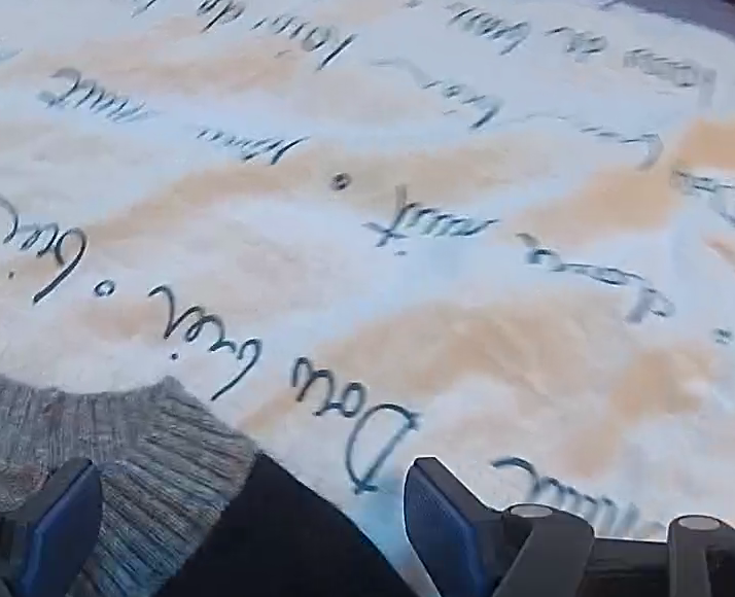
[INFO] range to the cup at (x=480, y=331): not in the image
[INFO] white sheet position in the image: (x=366, y=98)
